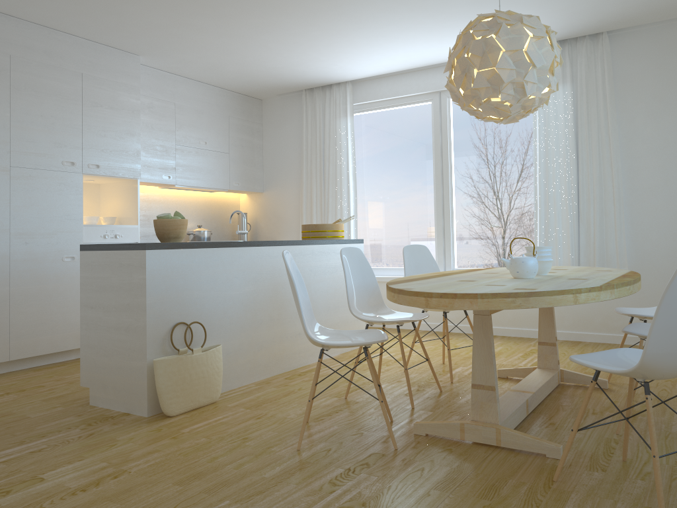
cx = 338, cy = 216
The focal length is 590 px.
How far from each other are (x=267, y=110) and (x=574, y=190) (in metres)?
3.75

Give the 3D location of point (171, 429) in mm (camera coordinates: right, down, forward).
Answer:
(-847, 1078, 2970)

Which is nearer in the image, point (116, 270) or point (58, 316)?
point (116, 270)

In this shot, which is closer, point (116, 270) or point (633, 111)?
point (116, 270)

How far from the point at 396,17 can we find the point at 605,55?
1.92 metres

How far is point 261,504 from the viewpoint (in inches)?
82.7

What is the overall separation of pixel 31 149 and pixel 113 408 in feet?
7.55

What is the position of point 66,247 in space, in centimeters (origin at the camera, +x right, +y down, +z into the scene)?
(-222, 24, 477)

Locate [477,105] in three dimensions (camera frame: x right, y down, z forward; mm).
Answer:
(766, -614, 3221)

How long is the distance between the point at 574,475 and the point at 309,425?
4.19ft

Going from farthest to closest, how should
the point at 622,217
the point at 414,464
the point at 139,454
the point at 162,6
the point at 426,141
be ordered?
the point at 426,141, the point at 622,217, the point at 162,6, the point at 139,454, the point at 414,464

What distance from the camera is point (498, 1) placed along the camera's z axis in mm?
4382

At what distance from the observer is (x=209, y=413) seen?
3.23 metres

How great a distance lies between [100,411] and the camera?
3.32m

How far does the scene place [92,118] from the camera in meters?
5.02

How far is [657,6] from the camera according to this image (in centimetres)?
455

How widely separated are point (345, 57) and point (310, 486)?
4.26 metres

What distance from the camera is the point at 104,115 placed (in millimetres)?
5112

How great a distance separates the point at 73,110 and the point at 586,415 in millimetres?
4386

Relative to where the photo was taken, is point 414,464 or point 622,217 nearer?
point 414,464

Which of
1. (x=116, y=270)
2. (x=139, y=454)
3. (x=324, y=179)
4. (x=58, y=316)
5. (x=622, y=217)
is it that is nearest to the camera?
(x=139, y=454)

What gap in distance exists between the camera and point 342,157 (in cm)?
651

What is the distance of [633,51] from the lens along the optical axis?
16.5ft
